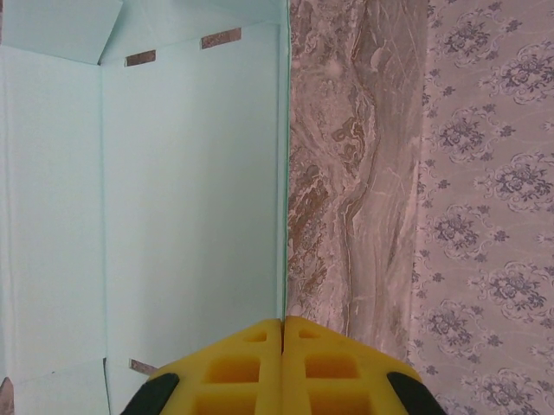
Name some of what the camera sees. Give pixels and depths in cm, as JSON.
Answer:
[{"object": "paper box", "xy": [191, 199], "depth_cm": 17.4}]

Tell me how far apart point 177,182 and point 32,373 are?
4.25 inches

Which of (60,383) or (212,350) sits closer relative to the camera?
(212,350)

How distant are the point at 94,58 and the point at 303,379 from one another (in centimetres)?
18.2

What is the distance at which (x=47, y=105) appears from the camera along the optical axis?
0.508 ft

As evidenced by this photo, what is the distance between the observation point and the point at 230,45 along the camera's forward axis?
149 mm

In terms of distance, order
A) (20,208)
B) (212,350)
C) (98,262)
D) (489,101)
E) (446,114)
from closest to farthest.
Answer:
(212,350) → (20,208) → (98,262) → (489,101) → (446,114)

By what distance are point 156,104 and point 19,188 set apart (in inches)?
2.87

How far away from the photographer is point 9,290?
14.1 cm

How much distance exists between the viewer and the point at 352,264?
32.0 centimetres

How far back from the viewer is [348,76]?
303 mm

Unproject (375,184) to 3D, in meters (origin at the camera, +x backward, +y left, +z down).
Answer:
(-0.339, -0.097, -0.023)

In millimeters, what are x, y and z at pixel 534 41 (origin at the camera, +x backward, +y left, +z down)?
(-353, -270, -176)

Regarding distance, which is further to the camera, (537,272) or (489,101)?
(489,101)

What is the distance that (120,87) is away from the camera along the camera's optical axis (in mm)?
175

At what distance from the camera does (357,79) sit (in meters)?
0.313

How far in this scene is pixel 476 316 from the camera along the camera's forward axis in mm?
383

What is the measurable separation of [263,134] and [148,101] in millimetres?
71
